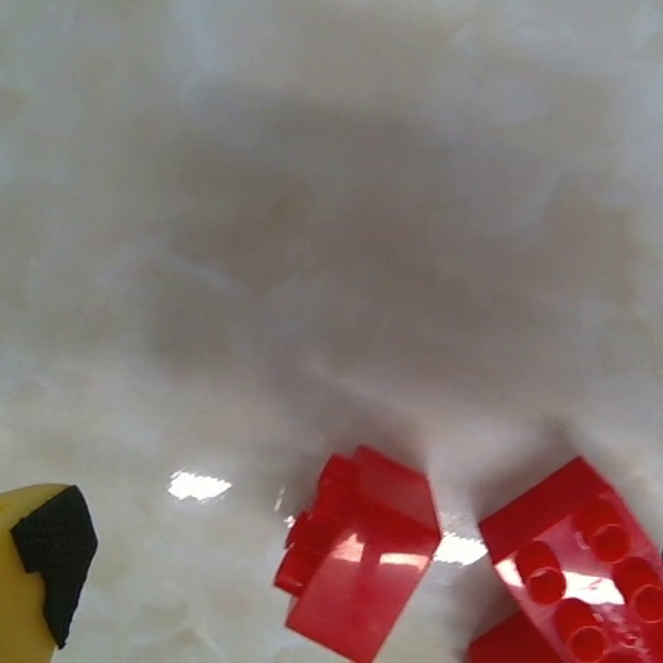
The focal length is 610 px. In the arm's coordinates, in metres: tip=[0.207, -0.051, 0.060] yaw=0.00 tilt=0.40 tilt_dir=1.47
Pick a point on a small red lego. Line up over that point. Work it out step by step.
Small red lego: pixel (357, 559)
Going straight down, the gripper lands at: (366, 427)
Gap right in the image ≈ -0.003 m
Gap up in the image ≈ -0.017 m
Image right, in the arm's axes = (cos(yaw), sin(yaw)) = (cos(0.00), sin(0.00)) = (1.000, 0.000)
Image up, in the arm's axes = (-sin(yaw), cos(yaw)) = (0.000, 1.000)
Move = gap right × image right + gap up × image up = -0.003 × (1.000, 0.000) + (-0.017) × (0.000, 1.000) = (-0.003, -0.017) m
Goal = tip + move = (0.207, -0.051) + (-0.003, -0.017) = (0.204, -0.068) m
Distance to move = √((-0.003)² + (-0.017)²) = 0.017 m
Lined up already (within 0.02 m)? 0.017 < 0.02, so yes
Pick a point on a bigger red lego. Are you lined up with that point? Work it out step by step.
Bigger red lego: pixel (582, 539)
Going straight down, the gripper lands at: (366, 427)
Gap right in the image ≈ 0.046 m
Gap up in the image ≈ -0.019 m
Image right, in the arm's axes = (cos(yaw), sin(yaw)) = (cos(0.00), sin(0.00)) = (1.000, 0.000)
Image up, in the arm's axes = (-sin(yaw), cos(yaw)) = (0.000, 1.000)
Move = gap right × image right + gap up × image up = 0.046 × (1.000, 0.000) + (-0.019) × (0.000, 1.000) = (0.046, -0.019) m
Goal = tip + move = (0.207, -0.051) + (0.046, -0.019) = (0.253, -0.070) m
Distance to move = √(0.046² + (-0.019)²) = 0.050 m
Lined up (within 0.02 m)? 0.050 ≥ 0.02, so no
